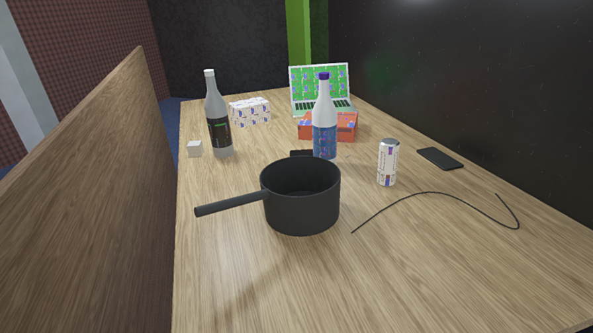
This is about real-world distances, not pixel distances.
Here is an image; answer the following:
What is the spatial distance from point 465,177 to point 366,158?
299 millimetres

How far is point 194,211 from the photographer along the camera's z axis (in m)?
0.63

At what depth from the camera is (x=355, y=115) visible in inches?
49.75

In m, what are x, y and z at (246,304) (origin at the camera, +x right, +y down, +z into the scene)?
(-0.093, 0.259, 0.591)

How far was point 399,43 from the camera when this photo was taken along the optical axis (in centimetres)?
125.0

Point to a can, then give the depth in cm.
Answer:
(388,162), 87.1 cm

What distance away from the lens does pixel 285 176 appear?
0.88 meters

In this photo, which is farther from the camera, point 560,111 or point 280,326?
point 560,111

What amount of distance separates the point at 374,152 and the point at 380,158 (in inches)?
8.85

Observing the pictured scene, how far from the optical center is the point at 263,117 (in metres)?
1.42

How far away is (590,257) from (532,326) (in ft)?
0.83

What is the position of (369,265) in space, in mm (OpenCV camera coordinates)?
(152, 207, 657)

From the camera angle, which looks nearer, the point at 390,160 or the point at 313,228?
the point at 313,228

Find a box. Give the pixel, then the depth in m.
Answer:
(249, 111), 1.378 m

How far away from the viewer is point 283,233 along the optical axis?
757mm

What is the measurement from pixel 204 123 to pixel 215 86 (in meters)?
0.46

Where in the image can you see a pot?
[292,183]

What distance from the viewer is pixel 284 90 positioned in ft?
6.18

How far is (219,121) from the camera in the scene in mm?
1071

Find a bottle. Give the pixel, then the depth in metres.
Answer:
[217,119], 1.064 metres

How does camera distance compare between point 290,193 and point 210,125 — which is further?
point 210,125
